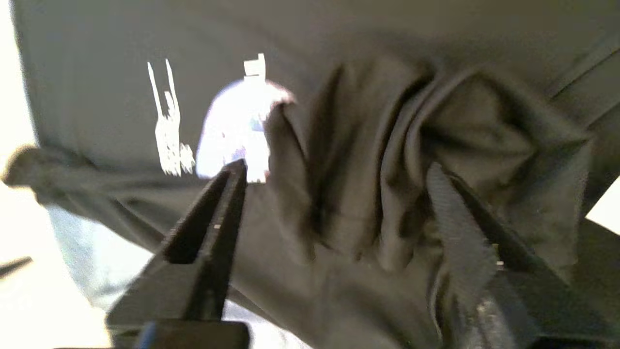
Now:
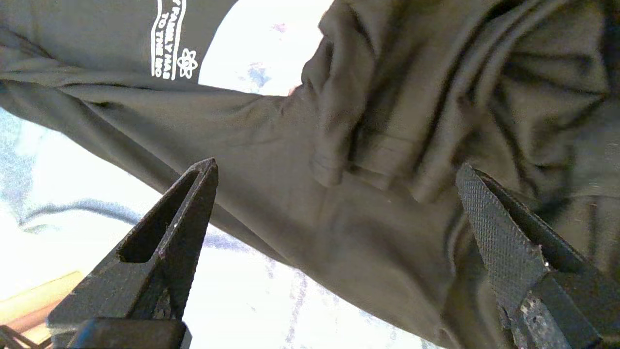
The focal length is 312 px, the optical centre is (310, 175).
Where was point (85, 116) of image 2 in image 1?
[122, 213]
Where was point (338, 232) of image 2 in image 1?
[330, 300]
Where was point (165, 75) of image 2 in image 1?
[174, 173]
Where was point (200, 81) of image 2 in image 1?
[198, 175]
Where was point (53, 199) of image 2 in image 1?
[109, 282]
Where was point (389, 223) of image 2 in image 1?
[371, 290]
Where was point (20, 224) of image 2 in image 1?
[91, 302]
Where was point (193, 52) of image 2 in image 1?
[190, 151]
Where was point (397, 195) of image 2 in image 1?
[372, 262]
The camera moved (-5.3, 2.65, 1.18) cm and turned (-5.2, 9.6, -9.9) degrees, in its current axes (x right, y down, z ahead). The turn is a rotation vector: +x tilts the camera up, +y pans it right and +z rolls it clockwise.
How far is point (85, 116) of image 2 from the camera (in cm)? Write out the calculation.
In image 1: (122, 213)
Lens distortion: small
With the camera's turn undone = (122, 213) rotated by (5.2, -9.6, 9.9) degrees = (41, 146)
Parallax in x = 41 - 85 = -44 px
Pixels from centre = 41 - 310 = -269 px
Depth = (focal length × move right - pixels from centre × move ahead) / parallax = (312 × (-5.3) - (-269) × 1.18) / (-44) = (-1653.6 - (-317.42)) / (-44) = -1336.18 / (-44) = 30.4 cm
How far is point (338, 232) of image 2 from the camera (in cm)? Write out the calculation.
In image 1: (330, 300)
Lens distortion: small
With the camera's turn undone = (330, 300) rotated by (5.2, -9.6, 9.9) degrees = (259, 266)
Parallax in x = 259 - 338 = -79 px
Pixels from centre = 259 - 310 = -51 px
Depth = (focal length × move right - pixels from centre × move ahead) / parallax = (312 × (-5.3) - (-51) × 1.18) / (-79) = (-1653.6 - (-60.18)) / (-79) = -1593.42 / (-79) = 20.2 cm
